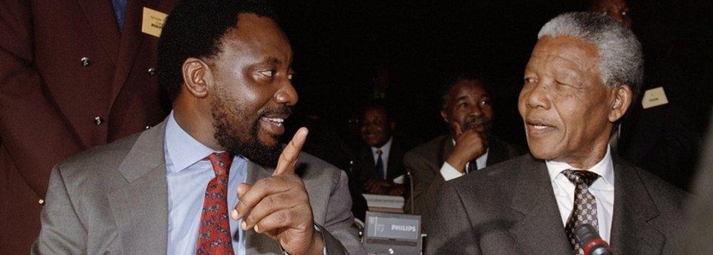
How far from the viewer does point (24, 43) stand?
2773 millimetres

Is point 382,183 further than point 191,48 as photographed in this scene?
Yes

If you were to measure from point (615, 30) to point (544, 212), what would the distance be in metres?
0.63

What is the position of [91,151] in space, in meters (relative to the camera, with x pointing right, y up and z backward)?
(-0.81, -0.07, -2.31)

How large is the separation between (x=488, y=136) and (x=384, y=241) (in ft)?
7.23

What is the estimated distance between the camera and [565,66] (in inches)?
94.7

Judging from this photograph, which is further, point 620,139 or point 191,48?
point 620,139

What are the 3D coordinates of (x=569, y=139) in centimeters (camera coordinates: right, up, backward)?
(68, -4, -241)

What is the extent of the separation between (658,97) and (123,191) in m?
2.92

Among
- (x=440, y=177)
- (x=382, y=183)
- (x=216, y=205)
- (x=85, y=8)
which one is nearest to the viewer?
(x=216, y=205)

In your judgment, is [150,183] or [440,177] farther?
[440,177]

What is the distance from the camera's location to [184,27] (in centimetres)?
247

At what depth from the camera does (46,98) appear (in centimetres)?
275

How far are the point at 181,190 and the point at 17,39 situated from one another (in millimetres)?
986

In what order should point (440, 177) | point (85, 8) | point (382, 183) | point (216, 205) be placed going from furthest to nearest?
point (382, 183) > point (440, 177) > point (85, 8) > point (216, 205)

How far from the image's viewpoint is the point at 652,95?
399 centimetres

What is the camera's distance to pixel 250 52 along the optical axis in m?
2.32

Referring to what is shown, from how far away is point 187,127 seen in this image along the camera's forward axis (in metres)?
2.38

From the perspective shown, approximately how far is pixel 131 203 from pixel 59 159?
2.07ft

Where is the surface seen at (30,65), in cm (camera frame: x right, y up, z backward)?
(-122, 23, -282)

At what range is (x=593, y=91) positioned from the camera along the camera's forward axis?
7.91 feet

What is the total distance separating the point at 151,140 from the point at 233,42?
0.40m

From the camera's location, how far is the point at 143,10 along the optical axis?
9.76 ft
